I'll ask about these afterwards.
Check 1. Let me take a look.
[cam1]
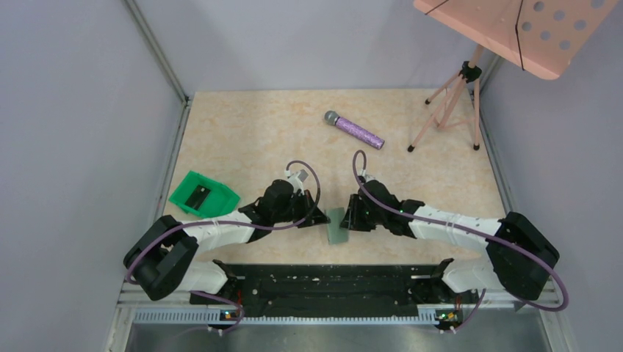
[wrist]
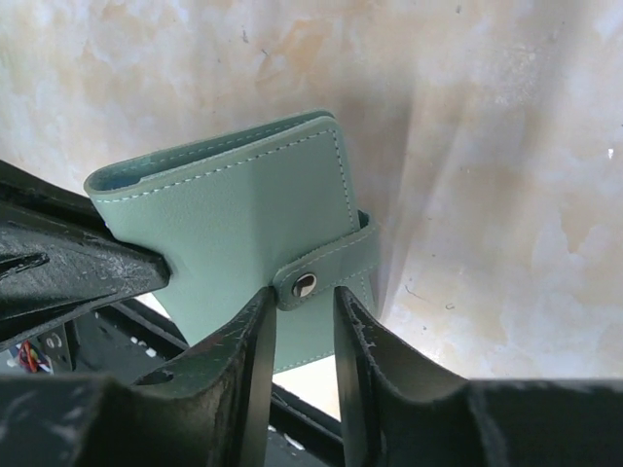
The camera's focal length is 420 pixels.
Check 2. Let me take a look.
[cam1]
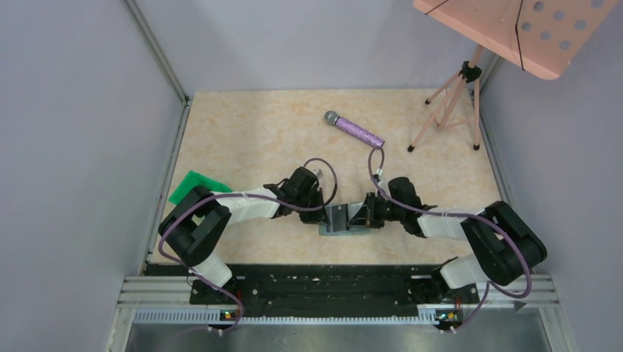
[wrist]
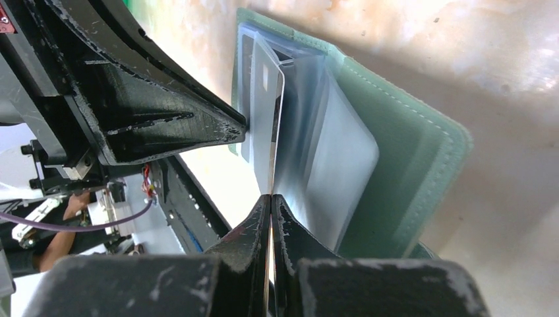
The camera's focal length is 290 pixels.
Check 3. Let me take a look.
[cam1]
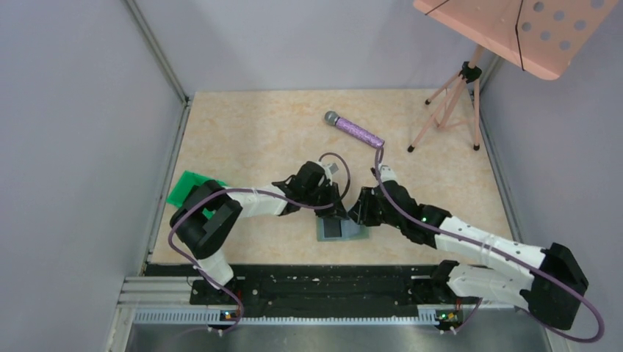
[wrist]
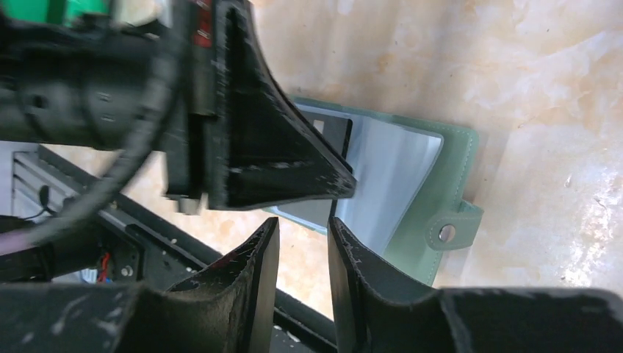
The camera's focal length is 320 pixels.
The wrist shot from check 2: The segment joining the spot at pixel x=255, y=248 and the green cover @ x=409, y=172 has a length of 5.4 cm.
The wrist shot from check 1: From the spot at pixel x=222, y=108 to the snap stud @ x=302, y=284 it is 9.5 cm.
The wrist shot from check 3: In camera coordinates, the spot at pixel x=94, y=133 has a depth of 14.3 cm.
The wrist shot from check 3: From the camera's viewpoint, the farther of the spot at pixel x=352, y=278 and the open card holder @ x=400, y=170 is the open card holder @ x=400, y=170.
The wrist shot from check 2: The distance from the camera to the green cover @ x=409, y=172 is 9.2 cm.
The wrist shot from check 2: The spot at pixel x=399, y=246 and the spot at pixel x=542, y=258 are 4.1 cm apart.
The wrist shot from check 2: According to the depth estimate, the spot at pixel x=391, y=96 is 9.4 cm from the camera.
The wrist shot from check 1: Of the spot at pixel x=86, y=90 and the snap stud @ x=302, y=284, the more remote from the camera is the spot at pixel x=86, y=90.
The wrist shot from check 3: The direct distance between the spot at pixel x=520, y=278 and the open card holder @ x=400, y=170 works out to 9.9 cm.
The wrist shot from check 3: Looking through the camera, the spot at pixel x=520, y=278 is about 19.5 cm away.
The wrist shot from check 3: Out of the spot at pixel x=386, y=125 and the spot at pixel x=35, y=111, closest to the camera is the spot at pixel x=35, y=111.
